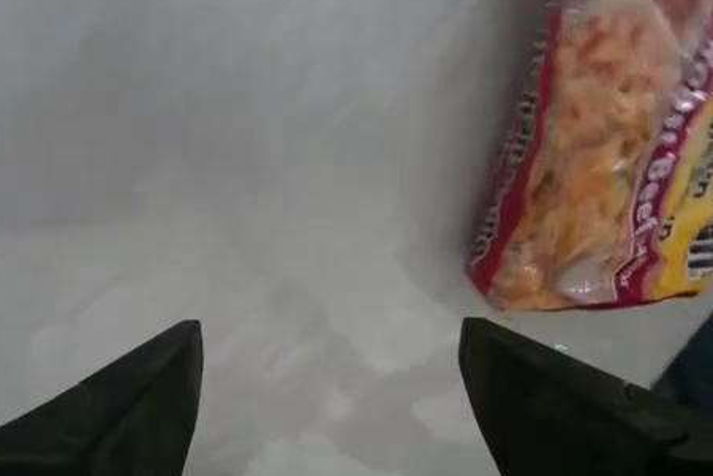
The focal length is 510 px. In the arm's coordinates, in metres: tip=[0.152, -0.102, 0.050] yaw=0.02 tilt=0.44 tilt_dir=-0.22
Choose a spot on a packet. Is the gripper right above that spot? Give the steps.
Packet: at (650, 108)
Going straight down, the gripper lands at: (272, 275)
Gap right in the picture: about 0.110 m
Gap up in the picture: about 0.039 m
Picture right, in the arm's axes = (cos(yaw), sin(yaw)) = (cos(0.02), sin(0.02)) = (1.000, 0.020)
Picture up, in the arm's axes = (-sin(yaw), cos(yaw)) = (-0.020, 1.000)
Move = gap right * picture right + gap up * picture up = 0.110 * (1.000, 0.020) + 0.039 * (-0.020, 1.000) = (0.109, 0.041) m
New position = tip + move = (0.152, -0.102) + (0.109, 0.041) = (0.261, -0.061) m
Length of the move = sqrt(0.109^2 + 0.041^2) = 0.116 m
Lined up (within 0.02 m)? 0.116 >= 0.02, so no
